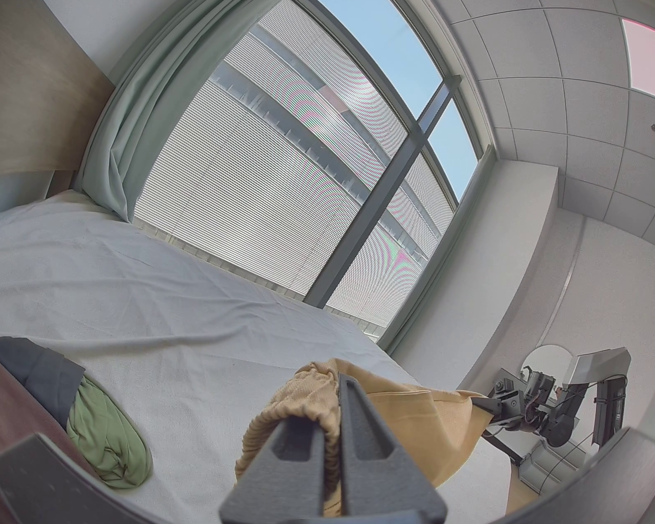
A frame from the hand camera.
**Question:** Please give distance of pixel (444,254) from pixel (173,374). Use centimetres.
**Answer:** 225 centimetres

**Question:** how much further is pixel (175,241) than pixel (173,374) from the cam
Use centimetres.
**Answer:** 63 centimetres

**Question:** Estimate depth: pixel (444,254). Use centimetres.
**Answer:** 200 centimetres

**Question:** Estimate the camera's range to pixel (394,194). Use centimetres.
**Answer:** 159 centimetres

**Question:** Estimate the camera's range to pixel (516,220). Use centimetres.
**Answer:** 176 centimetres

